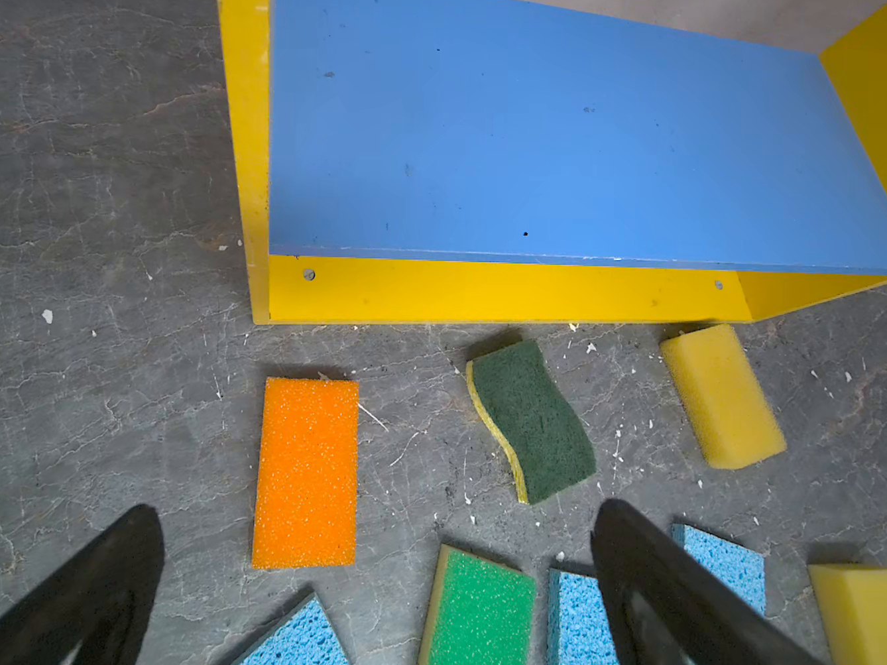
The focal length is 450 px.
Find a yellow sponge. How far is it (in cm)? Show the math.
Position in the image: (732, 418)
Opposite edges: (687, 411), (757, 382)
Size in pixels = sqrt((757 - 687)^2 + (411 - 382)^2) = 76 px
True size: about 7.0 cm
Depth = focal length * true size / size in pixels = 450 * 7.0 / 76 = 41.4 cm
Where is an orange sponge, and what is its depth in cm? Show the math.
Position in the image: (307, 476)
Opposite edges: (258, 472), (356, 477)
Size in pixels = sqrt((356 - 258)^2 + (477 - 472)^2) = 98 px
True size: about 6.8 cm
Depth = focal length * true size / size in pixels = 450 * 6.8 / 98 = 31.2 cm
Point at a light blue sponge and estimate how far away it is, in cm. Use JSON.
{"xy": [732, 561], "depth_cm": 36.4}
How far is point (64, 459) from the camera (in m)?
0.30
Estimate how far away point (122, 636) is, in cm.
8.3
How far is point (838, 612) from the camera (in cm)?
37.0
